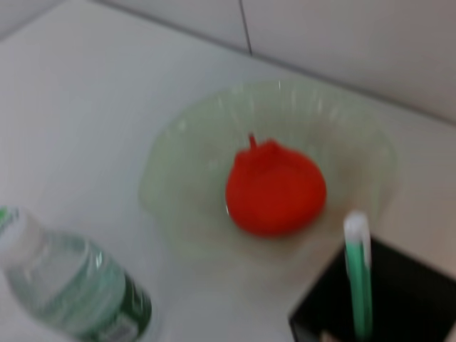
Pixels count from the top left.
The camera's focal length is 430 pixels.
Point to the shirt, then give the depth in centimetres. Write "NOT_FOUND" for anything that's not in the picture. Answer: NOT_FOUND
